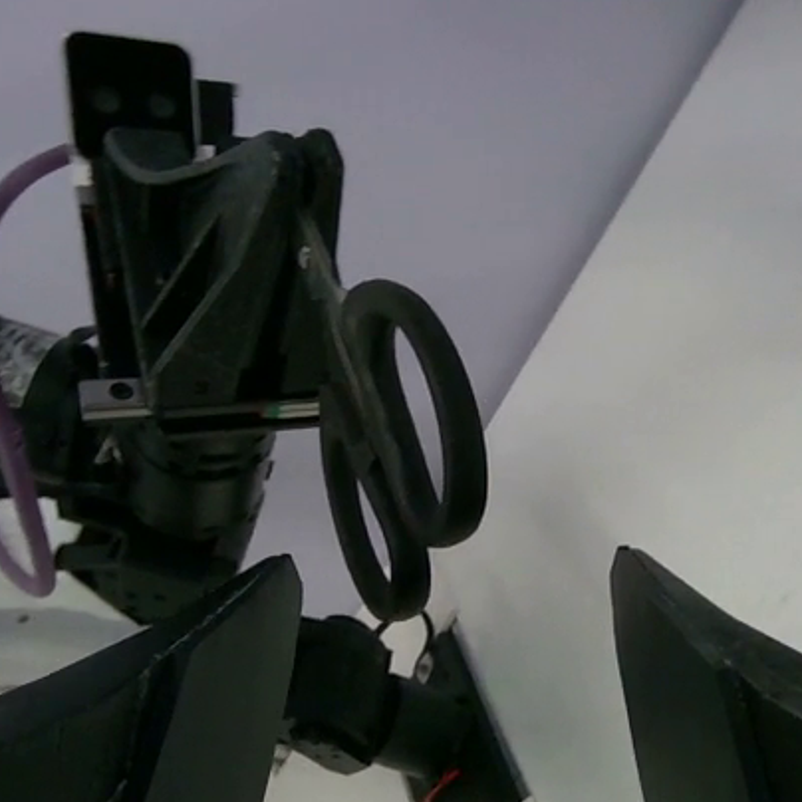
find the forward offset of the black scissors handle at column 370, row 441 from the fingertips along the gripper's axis 0.5 inches
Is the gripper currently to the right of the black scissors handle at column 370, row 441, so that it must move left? Yes
